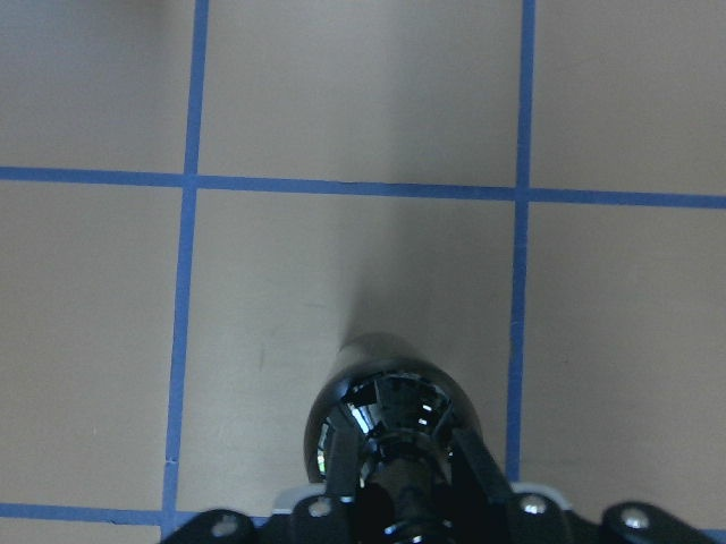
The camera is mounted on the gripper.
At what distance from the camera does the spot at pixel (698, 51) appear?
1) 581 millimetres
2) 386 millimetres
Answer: 2
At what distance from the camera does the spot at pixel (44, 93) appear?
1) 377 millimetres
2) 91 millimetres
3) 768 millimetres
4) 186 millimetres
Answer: 1
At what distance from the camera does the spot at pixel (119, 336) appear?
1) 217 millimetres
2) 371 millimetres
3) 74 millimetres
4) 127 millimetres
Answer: 2
